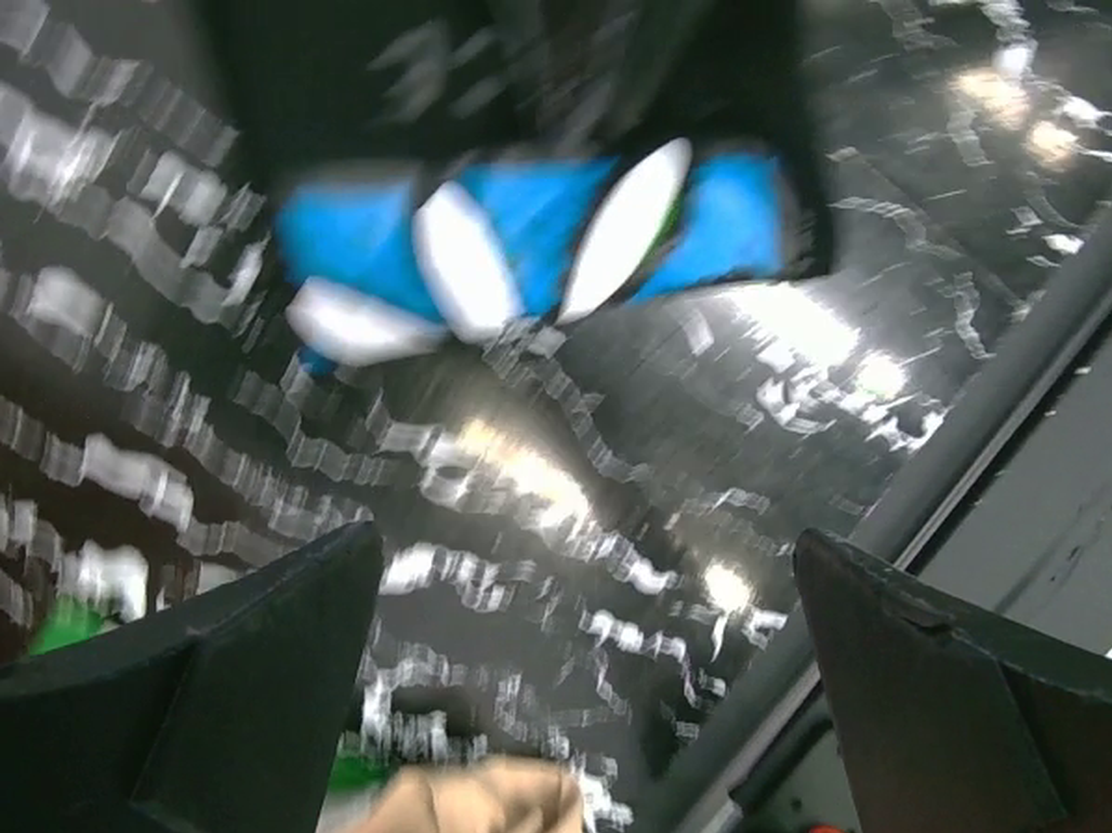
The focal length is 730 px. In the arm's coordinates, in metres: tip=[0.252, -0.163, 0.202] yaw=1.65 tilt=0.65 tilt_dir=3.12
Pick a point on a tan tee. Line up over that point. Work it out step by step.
Tan tee: pixel (465, 819)
Where the gripper would land: (559, 404)
Error right in the image ≈ -0.046 m
Error up in the image ≈ -0.202 m
Image right, in the arm's axes = (cos(yaw), sin(yaw)) = (cos(1.65), sin(1.65)) = (-0.079, 0.997)
Image up, in the arm's axes = (-sin(yaw), cos(yaw)) = (-0.997, -0.079)
Move = error right * image right + error up * image up = -0.046 * (-0.079, 0.997) + (-0.202) * (-0.997, -0.079) = (0.205, -0.030) m
New position = tip + move = (0.252, -0.163) + (0.205, -0.030) = (0.457, -0.193) m
Length of the move = sqrt(0.205^2 + (-0.030)^2) = 0.207 m
Already lined up (within 0.02 m)? 0.207 >= 0.02, so no
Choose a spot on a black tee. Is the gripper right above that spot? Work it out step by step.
Black tee: pixel (540, 242)
Where the gripper would land: (559, 404)
Error right in the image ≈ -0.009 m
Error up in the image ≈ 0.070 m
Image right, in the arm's axes = (cos(yaw), sin(yaw)) = (cos(1.65), sin(1.65)) = (-0.079, 0.997)
Image up, in the arm's axes = (-sin(yaw), cos(yaw)) = (-0.997, -0.079)
Move = error right * image right + error up * image up = -0.009 * (-0.079, 0.997) + 0.070 * (-0.997, -0.079) = (-0.069, -0.015) m
New position = tip + move = (0.252, -0.163) + (-0.069, -0.015) = (0.183, -0.178) m
Length of the move = sqrt((-0.069)^2 + (-0.015)^2) = 0.071 m
Lined up (within 0.02 m)? 0.071 >= 0.02, so no
